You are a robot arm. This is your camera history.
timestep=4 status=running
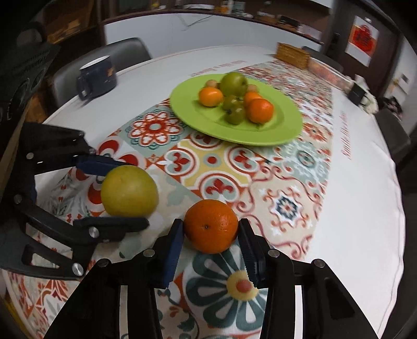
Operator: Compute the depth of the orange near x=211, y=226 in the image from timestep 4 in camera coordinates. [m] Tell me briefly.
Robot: I'd say 0.101m.
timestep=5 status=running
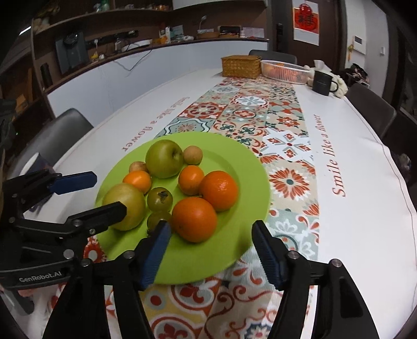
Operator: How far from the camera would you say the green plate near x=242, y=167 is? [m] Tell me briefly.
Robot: The camera is 0.196m from the green plate near x=242, y=167.
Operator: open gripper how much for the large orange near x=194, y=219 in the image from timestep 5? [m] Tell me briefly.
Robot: 0.042m wide.
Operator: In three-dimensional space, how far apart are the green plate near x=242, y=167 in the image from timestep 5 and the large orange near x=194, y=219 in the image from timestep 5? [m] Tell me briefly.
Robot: About 0.097m, straight-line.
